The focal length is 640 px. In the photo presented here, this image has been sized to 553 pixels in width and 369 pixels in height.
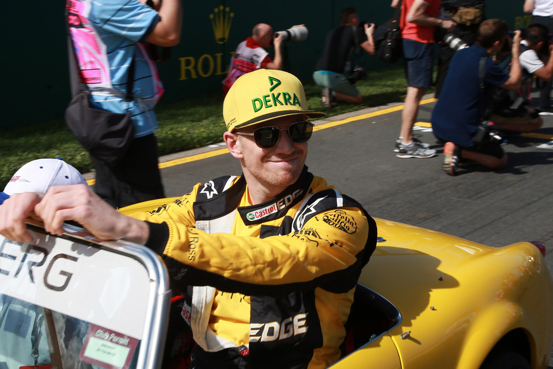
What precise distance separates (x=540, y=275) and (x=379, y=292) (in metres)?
0.74

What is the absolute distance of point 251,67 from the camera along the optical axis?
8.49 metres

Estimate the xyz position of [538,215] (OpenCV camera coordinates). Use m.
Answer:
(2.05, 0.24, 5.06)

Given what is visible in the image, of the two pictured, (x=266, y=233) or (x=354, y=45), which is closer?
(x=266, y=233)

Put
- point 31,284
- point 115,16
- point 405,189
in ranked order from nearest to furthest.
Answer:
point 31,284 < point 115,16 < point 405,189

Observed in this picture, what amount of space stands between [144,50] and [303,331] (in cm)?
199

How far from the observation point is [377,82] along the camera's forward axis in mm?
11139

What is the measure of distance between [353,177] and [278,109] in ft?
13.4

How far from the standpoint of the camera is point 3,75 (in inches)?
302

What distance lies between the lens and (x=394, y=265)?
7.69ft

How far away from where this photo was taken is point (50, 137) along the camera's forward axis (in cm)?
723

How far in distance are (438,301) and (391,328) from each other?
9.0 inches

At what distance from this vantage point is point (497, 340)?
2.10 m

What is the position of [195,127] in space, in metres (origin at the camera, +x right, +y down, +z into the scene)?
(-1.00, -0.71, 7.85)

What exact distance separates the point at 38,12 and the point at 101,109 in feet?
17.6

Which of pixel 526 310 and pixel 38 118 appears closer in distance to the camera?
pixel 526 310

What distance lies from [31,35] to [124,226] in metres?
7.17

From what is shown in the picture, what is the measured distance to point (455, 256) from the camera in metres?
2.45

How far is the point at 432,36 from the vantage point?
21.6ft

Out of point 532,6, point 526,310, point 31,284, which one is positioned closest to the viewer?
point 31,284

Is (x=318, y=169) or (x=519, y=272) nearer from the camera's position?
(x=519, y=272)

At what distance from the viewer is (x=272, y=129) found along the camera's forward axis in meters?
2.09

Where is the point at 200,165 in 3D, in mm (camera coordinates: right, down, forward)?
(-778, -191, 6499)
